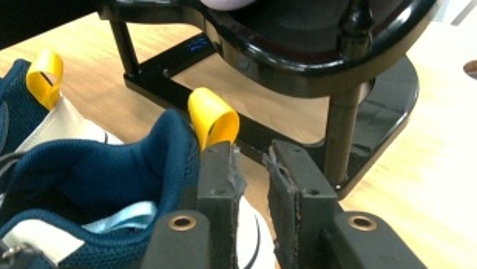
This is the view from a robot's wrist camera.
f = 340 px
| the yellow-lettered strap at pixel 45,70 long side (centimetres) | 3.2 |
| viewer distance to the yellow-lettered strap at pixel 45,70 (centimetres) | 19.2 |
